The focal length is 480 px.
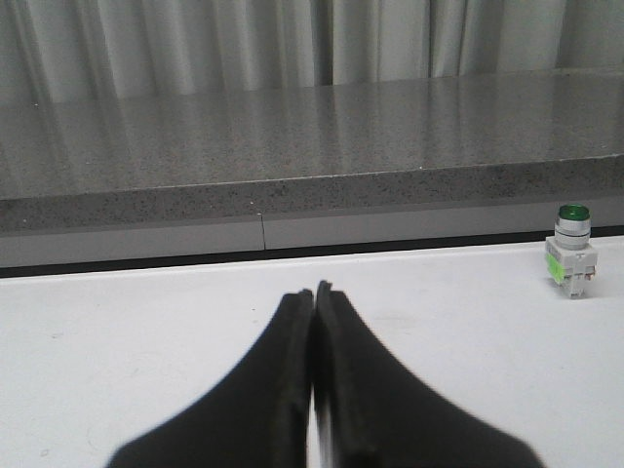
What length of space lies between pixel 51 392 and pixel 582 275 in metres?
0.449

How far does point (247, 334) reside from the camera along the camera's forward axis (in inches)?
16.58

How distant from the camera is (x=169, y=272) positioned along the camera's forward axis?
0.531 metres

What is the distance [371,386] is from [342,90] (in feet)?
3.198

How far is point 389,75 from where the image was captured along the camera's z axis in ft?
3.559

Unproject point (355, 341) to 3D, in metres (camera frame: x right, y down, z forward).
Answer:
(0.008, 0.025, 0.094)

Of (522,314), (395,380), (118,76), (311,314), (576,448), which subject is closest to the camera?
(395,380)

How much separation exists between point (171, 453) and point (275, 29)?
1110mm

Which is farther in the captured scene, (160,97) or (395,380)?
(160,97)

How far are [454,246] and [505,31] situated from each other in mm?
770

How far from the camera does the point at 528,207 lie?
525 mm

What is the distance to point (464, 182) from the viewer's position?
503mm

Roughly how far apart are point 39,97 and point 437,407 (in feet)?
4.180

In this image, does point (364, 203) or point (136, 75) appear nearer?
point (364, 203)

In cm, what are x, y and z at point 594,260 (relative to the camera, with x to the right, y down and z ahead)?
(24.3, 4.2, 41.6)

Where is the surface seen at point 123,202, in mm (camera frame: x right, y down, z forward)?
(-201, -11, 509)

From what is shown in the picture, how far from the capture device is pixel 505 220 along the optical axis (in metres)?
0.532

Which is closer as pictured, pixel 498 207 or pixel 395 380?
pixel 395 380

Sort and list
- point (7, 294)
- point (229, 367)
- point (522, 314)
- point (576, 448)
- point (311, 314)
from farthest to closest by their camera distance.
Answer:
point (7, 294)
point (522, 314)
point (229, 367)
point (576, 448)
point (311, 314)

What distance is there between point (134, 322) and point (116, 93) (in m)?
0.800

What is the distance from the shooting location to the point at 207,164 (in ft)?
1.879

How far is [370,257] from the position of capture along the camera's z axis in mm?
531

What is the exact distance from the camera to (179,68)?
1.078 m
